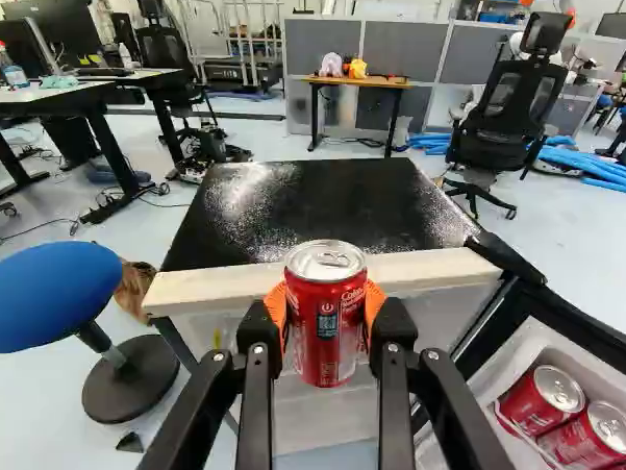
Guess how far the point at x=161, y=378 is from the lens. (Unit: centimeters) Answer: 84.2
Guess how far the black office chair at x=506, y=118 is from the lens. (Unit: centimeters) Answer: 146.0
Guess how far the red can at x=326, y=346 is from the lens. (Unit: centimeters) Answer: 17.4
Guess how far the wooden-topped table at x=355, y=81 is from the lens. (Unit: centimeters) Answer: 231.8
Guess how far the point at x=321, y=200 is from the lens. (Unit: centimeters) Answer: 44.4
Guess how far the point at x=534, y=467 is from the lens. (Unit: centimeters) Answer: 28.5
